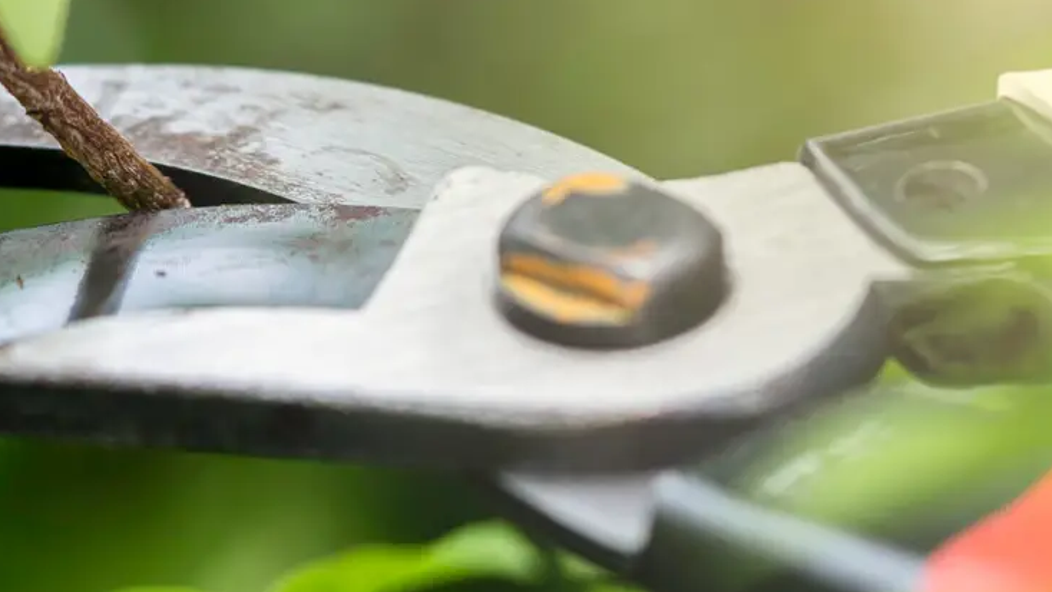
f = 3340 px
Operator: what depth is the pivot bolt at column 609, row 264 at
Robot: About 0.232 metres from the camera.
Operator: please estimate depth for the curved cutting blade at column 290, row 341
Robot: Approximately 0.229 metres.
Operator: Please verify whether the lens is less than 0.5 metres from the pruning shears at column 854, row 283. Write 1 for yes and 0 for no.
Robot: 1
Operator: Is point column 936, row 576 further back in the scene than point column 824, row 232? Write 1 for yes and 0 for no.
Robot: 0
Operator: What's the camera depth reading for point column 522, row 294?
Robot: 0.232 metres from the camera.
